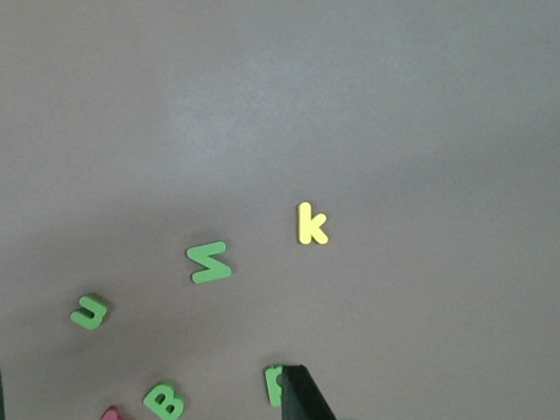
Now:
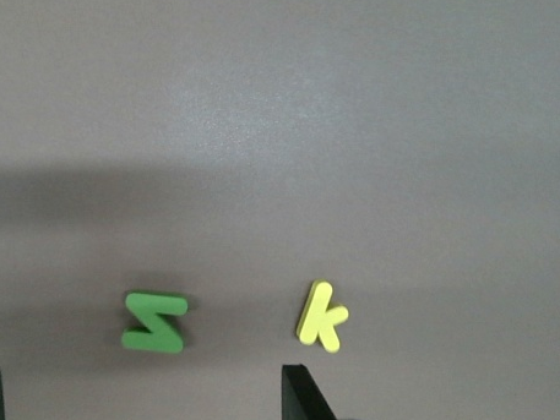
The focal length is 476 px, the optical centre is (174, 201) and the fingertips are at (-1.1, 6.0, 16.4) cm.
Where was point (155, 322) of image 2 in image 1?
[209, 261]
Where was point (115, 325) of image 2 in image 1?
[186, 271]
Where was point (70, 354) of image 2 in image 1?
[164, 299]
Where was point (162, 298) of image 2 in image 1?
[208, 245]
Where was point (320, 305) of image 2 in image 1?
[306, 217]
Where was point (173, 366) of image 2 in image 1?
[229, 286]
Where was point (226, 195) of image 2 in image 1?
[225, 171]
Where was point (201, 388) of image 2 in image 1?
[252, 294]
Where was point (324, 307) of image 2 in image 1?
[309, 218]
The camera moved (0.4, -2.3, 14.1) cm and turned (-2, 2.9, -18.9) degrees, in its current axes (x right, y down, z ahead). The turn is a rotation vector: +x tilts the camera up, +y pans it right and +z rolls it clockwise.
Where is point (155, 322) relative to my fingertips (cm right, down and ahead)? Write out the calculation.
Match in image 1: (209, 261)
Lens distortion: small
Without the rotation = (209, 261) rotated by (2, -2.9, 18.9) degrees = (167, 249)
Disparity in y = 249 - 322 = -73 px
Pixels from centre = 249 - 201 = 48 px
Depth = (focal length * move down - pixels from centre * move ahead) / disparity = (476 * (-2.3) - 48 * 14.1) / (-73) = (-1094.8 - 676.8) / (-73) = -1771.6 / (-73) = 24.3 cm
Right of the camera = (x - centre x) * depth / focal length = (155 - 174) * 24.3 / 476 = -1.0 cm
Down from the camera = (y - centre y) * depth / focal length = (322 - 201) * 24.3 / 476 = 6.2 cm
Offset = (right, down, depth) - fingertips = (-1.0, 6.2, 24.3) - (-1.1, 6.0, 16.4) = (0.1, 0.2, 7.9) cm
Between the fingers? no
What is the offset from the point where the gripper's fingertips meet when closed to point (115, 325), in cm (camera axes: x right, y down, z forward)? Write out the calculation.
Match in image 1: (186, 271)
Lens distortion: small
Without the rotation = (186, 271) rotated by (2, -2.9, 18.9) degrees = (142, 251)
Disparity in y = 251 - 325 = -74 px
Pixels from centre = 251 - 201 = 50 px
Depth = (focal length * move down - pixels from centre * move ahead) / disparity = (476 * (-2.3) - 50 * 14.1) / (-74) = (-1094.8 - 705) / (-74) = -1799.8 / (-74) = 24.3 cm
Right of the camera = (x - centre x) * depth / focal length = (115 - 174) * 24.3 / 476 = -3.0 cm
Down from the camera = (y - centre y) * depth / focal length = (325 - 201) * 24.3 / 476 = 6.3 cm
Offset = (right, down, depth) - fingertips = (-3.0, 6.3, 24.3) - (-1.1, 6.0, 16.4) = (-1.9, 0.3, 7.9) cm
Between the fingers? no
